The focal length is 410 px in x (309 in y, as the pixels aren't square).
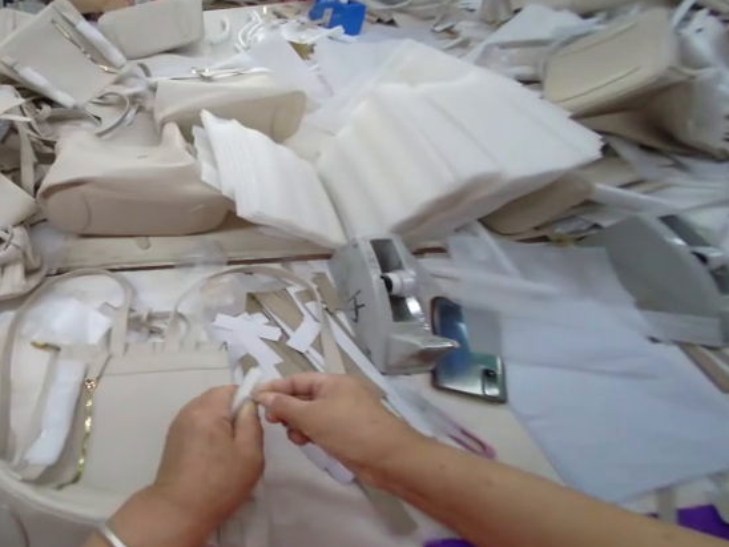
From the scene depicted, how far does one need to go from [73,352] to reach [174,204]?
286 mm

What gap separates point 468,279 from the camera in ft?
2.36

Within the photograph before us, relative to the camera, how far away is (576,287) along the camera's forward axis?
766mm

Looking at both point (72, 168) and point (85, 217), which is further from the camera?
point (85, 217)

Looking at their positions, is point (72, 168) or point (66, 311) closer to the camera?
point (72, 168)

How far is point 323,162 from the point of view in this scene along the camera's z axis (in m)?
0.72

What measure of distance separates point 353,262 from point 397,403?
228mm

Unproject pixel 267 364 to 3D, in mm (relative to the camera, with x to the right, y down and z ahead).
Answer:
(-115, 151, 534)

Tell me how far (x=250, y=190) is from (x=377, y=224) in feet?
0.66

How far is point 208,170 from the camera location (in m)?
0.53

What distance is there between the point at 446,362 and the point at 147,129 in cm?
72.5

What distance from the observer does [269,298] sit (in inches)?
23.29

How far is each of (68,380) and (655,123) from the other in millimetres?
989

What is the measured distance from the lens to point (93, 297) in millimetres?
511

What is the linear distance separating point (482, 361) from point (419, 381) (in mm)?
87

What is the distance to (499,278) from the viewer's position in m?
0.74

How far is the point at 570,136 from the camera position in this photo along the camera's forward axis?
0.64 m

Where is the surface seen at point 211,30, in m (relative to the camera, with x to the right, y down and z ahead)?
(-0.384, -0.924, 1.045)

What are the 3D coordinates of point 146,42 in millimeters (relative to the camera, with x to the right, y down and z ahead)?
(-502, -786, 875)

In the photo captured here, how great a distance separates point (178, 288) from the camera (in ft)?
1.80
